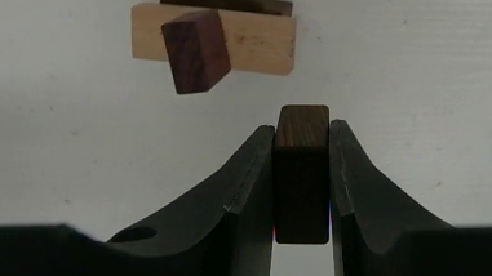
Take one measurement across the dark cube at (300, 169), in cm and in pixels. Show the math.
Actual size ~ 3.9 cm
Edge pixels: (300, 105), (300, 243)
Apparent size = 243 - 105 = 138 px
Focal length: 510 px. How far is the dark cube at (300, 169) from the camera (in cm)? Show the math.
Depth = focal length * actual size / apparent size = 510 * 3.9 / 138 = 14.4 cm
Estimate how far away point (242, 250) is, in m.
0.078
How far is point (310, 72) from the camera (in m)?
0.274
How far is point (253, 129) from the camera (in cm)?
28.7
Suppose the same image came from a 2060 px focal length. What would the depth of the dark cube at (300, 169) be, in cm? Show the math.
Depth = focal length * actual size / apparent size = 2060 * 3.9 / 138 = 58.2 cm
